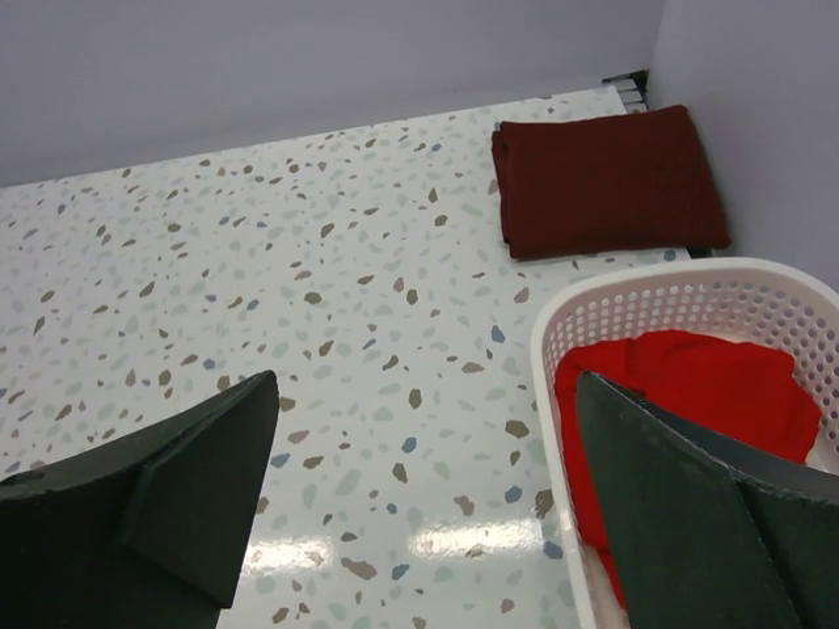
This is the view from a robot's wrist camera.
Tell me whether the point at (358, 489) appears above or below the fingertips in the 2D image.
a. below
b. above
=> a. below
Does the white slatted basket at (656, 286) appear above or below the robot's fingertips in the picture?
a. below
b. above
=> b. above
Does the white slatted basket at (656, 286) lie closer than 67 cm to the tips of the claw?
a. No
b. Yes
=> b. Yes
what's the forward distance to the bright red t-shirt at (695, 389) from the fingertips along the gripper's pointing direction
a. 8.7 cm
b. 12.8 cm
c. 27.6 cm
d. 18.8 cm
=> b. 12.8 cm
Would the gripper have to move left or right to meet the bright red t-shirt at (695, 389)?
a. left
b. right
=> b. right
